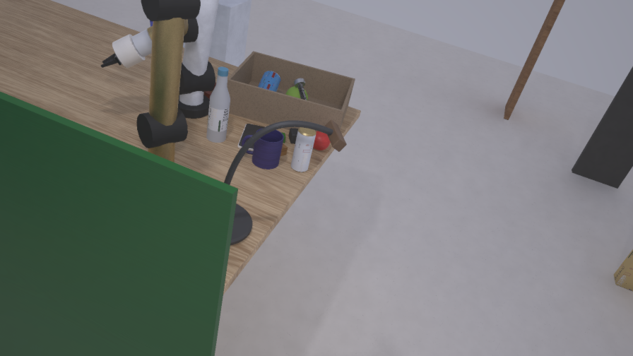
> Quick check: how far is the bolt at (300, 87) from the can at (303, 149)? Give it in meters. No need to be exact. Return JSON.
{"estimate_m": 0.4}
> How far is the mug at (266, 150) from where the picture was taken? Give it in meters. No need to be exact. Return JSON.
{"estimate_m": 1.4}
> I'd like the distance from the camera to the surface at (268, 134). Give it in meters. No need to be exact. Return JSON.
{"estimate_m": 1.5}
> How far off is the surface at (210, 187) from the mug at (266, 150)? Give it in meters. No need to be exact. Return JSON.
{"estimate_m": 0.6}
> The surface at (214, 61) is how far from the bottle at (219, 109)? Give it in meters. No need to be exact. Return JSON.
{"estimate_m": 0.6}
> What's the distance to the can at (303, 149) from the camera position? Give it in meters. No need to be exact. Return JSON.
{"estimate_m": 1.4}
